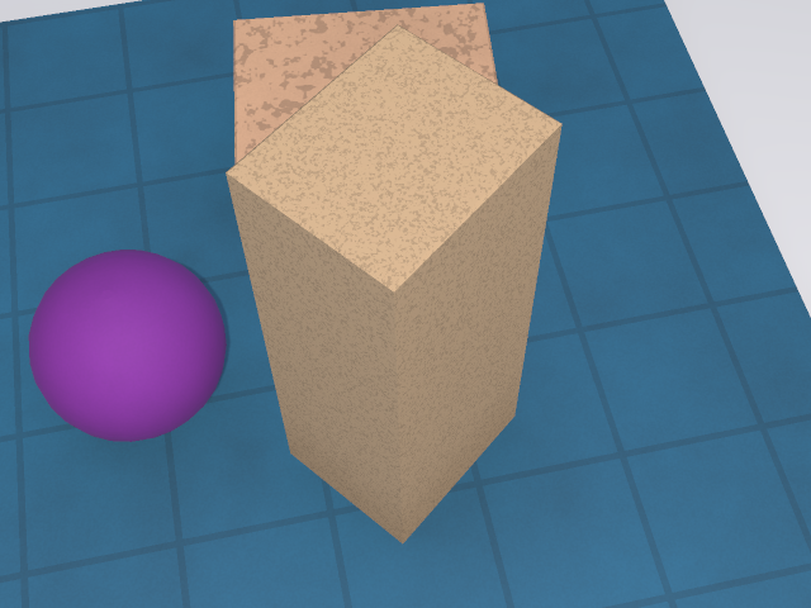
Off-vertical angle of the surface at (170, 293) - 53 deg
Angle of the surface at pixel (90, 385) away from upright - 39 deg
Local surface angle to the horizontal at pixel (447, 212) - 0 deg
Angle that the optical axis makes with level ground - 58 deg
